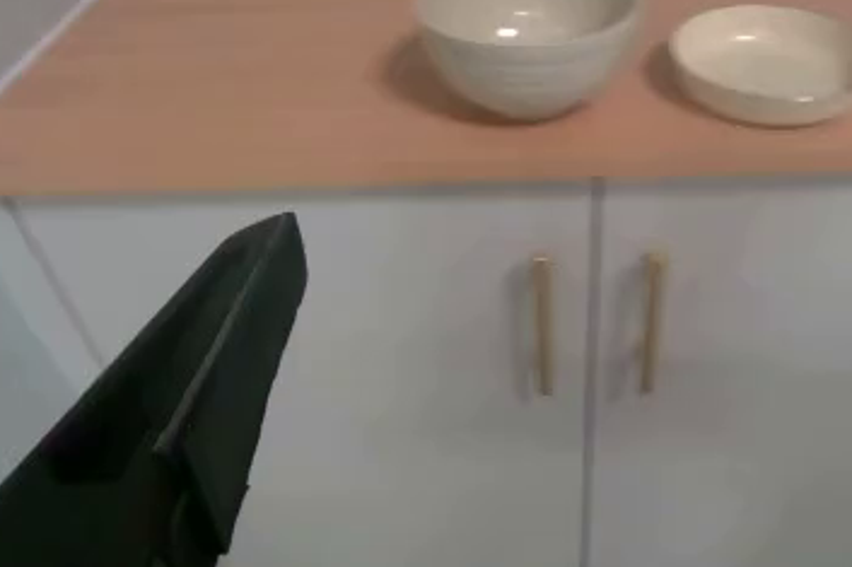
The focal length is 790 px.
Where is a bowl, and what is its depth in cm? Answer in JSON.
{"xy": [529, 18], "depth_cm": 55.2}
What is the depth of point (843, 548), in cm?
86.5
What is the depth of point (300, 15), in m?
0.652
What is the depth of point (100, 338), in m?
0.604
